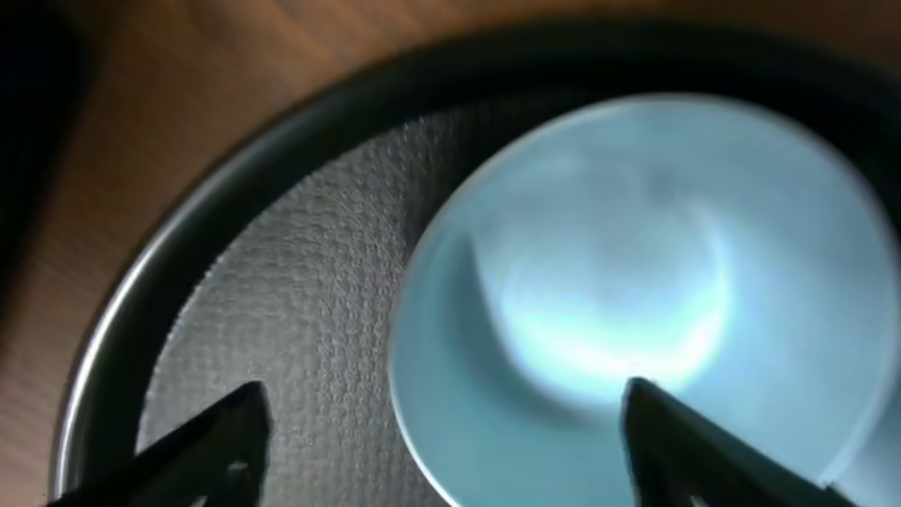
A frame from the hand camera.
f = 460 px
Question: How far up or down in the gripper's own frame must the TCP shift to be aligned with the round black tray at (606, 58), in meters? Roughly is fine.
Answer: It's 0.07 m up.

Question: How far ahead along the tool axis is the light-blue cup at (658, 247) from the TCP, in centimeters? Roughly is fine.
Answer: Close to 6 cm.

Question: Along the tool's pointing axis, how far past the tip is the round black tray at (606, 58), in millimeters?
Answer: 71 mm.

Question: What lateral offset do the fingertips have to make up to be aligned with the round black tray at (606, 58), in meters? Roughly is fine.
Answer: It's 0.05 m right.

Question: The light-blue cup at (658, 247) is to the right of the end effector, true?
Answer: Yes.

